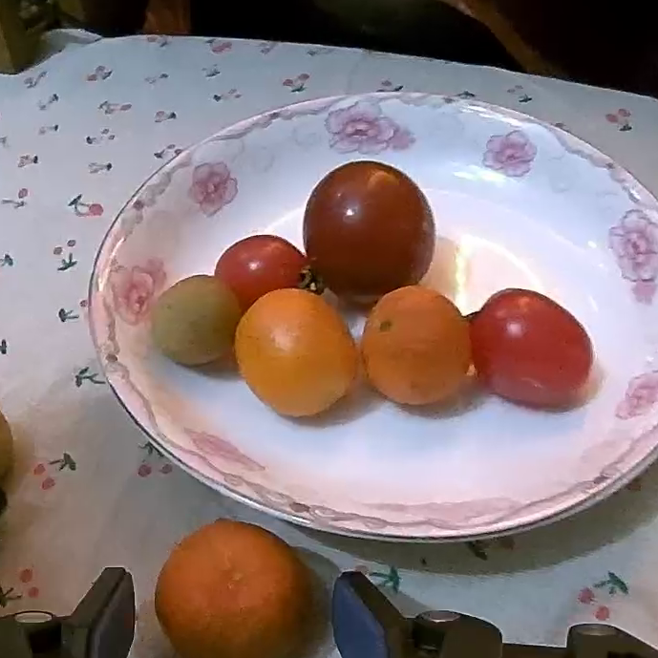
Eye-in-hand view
**Out of the kiwi and the orange at (x=233, y=597), which is bigger in real life?**
orange

**Give the horizontal direction the kiwi has to move in to be centred in the image.**
right

**The direction from the orange at (x=233, y=597) to the kiwi in the image: down or up?**
up

